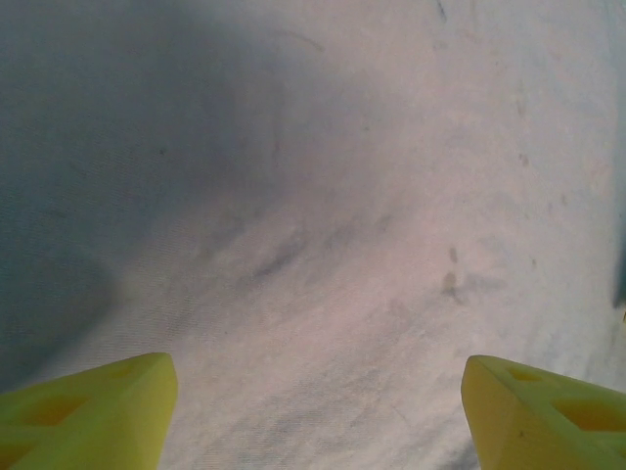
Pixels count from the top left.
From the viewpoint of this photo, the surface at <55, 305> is 4.2 inches away.
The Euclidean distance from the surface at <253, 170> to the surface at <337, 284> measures 2.4 inches.
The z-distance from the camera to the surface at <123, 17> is 4.6 inches.
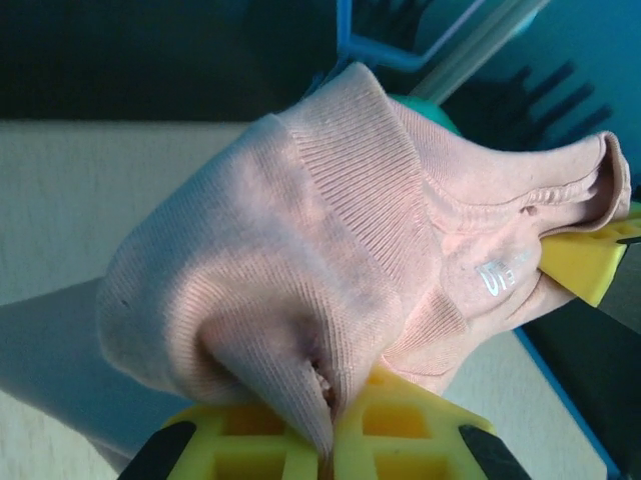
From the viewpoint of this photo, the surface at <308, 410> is 2.4 inches away.
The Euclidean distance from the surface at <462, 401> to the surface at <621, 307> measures 13.3 inches.
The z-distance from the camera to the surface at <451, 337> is 4.2 inches.
